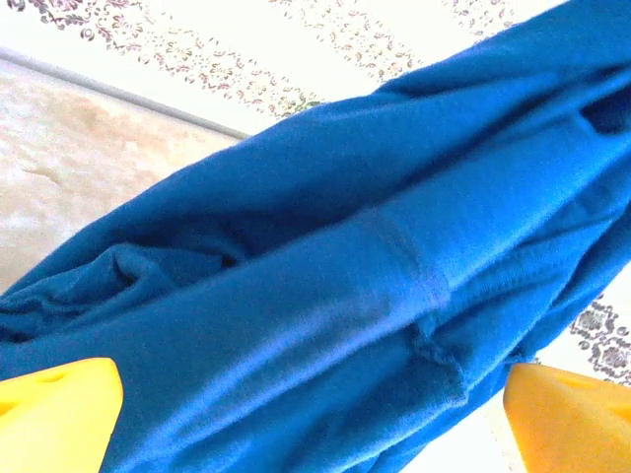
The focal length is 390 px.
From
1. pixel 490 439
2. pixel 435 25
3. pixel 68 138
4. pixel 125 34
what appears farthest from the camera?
pixel 490 439

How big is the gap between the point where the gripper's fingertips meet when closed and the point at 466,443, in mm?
578

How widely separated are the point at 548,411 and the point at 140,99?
0.51 meters

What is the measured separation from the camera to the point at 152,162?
42.4 centimetres

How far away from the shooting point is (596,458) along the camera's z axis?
0.07 metres

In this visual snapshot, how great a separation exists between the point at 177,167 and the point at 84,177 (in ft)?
0.37

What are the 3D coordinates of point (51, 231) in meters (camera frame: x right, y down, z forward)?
(-0.206, -0.007, 0.308)

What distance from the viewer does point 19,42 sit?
0.38 metres

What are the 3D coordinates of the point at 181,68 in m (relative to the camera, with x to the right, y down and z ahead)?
(-0.155, -0.208, 0.469)

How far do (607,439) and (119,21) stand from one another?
48.9 cm

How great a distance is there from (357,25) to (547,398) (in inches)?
20.84

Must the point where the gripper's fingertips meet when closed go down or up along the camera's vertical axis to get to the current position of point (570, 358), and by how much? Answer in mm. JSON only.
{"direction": "down", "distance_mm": 156}

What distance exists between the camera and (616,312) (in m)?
0.58

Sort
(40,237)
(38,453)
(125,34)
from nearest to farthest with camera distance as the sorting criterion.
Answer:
(38,453) → (40,237) → (125,34)

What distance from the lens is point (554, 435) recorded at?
0.253 feet

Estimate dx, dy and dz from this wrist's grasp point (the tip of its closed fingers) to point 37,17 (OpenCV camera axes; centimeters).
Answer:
(-26.1, -24.8, 27.4)

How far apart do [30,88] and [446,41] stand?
0.55 metres

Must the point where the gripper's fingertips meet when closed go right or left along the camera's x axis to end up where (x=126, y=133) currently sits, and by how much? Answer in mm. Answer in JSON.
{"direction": "left", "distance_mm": 200}

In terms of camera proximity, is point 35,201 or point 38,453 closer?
point 38,453

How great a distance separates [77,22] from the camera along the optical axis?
15.11 inches

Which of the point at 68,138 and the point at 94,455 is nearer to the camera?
the point at 94,455

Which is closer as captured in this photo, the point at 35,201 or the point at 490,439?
the point at 35,201

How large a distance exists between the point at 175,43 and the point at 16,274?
30.4cm

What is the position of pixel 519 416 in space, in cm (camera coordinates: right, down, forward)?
(4.9, 4.1, 9.0)

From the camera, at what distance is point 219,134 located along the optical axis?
541 millimetres

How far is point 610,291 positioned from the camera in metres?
0.59

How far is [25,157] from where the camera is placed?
32.5cm
